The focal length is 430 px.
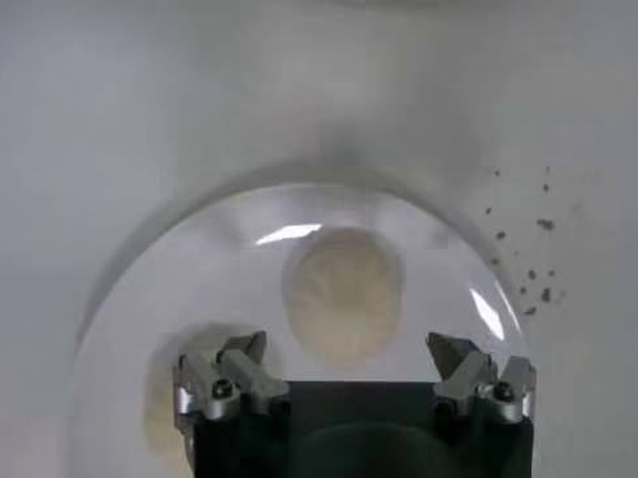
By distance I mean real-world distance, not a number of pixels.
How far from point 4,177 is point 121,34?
0.416ft

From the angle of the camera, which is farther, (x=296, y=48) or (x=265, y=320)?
(x=296, y=48)

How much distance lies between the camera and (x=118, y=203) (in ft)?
0.98

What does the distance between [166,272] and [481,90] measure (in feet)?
0.91

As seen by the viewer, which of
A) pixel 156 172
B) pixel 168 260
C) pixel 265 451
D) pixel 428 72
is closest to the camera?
pixel 265 451

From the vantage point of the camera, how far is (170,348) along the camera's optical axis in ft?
0.94

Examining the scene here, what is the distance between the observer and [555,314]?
340mm

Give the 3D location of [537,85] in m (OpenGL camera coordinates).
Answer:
(0.180, 0.127, -0.350)

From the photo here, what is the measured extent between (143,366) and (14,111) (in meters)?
0.19

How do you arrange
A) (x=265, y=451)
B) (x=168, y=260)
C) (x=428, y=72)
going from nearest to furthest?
(x=265, y=451) < (x=168, y=260) < (x=428, y=72)

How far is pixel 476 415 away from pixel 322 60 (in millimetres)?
270

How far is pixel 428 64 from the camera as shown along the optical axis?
1.111 feet

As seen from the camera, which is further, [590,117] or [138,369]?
[590,117]

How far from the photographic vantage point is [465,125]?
33.9 cm

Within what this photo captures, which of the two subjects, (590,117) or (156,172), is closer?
(156,172)

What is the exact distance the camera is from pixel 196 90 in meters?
0.31

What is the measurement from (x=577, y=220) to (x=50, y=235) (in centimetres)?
39.8

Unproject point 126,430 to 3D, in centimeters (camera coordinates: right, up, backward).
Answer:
(-12.4, -12.3, -27.7)

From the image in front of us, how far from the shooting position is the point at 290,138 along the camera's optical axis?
0.32 meters

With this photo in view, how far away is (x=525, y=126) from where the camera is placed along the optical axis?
34.6 cm

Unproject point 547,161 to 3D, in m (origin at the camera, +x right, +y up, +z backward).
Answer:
(0.187, 0.063, -0.347)

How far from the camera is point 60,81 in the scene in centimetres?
30.1

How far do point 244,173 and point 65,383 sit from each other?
0.608ft
